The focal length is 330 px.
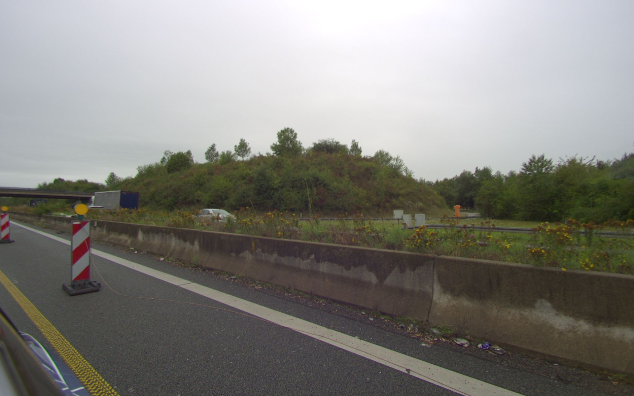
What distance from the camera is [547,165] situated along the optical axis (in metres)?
36.0

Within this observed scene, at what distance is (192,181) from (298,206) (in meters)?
29.6

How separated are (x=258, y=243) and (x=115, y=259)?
17.0 feet

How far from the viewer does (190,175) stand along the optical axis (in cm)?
7930

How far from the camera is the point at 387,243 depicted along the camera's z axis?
18.6 feet

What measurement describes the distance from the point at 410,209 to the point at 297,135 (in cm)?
3092

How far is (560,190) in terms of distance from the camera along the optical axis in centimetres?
3583

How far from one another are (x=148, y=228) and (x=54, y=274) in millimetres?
3256

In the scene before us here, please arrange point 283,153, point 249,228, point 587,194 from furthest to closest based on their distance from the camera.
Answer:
point 283,153
point 587,194
point 249,228

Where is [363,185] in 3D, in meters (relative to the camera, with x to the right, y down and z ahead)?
(10.10, -2.16, 64.55)

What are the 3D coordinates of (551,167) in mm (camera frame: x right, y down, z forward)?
(26129, -3130, 35979)

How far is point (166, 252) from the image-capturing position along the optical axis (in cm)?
895

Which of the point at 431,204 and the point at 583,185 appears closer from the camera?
the point at 583,185

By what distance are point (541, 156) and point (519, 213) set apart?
7.88 meters

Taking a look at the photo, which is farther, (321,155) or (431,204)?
(321,155)

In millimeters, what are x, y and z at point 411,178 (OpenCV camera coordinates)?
(22215, -3933, 73845)

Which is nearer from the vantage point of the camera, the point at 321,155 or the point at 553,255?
the point at 553,255

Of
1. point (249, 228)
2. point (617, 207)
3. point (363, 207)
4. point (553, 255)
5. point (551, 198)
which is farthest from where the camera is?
point (363, 207)

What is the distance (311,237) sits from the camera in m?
6.30

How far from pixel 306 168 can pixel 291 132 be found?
13.6m

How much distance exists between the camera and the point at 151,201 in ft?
251

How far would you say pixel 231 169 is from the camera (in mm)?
72694

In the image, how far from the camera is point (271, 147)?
2996 inches
